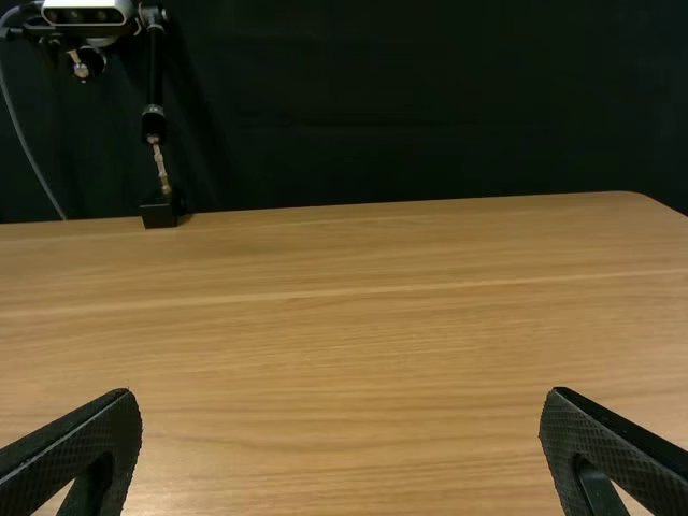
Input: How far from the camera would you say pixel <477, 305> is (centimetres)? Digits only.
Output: 40
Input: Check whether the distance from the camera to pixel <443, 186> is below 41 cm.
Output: No.
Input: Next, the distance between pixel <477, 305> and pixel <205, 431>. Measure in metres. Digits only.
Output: 0.26
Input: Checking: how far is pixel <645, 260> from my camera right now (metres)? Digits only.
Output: 0.46
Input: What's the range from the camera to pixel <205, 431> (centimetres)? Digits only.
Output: 28
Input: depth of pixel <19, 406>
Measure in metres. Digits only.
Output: 0.31
